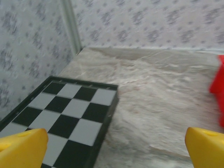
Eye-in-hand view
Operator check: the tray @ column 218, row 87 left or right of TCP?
Right

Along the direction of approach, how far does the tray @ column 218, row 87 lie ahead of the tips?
About 18.8 cm

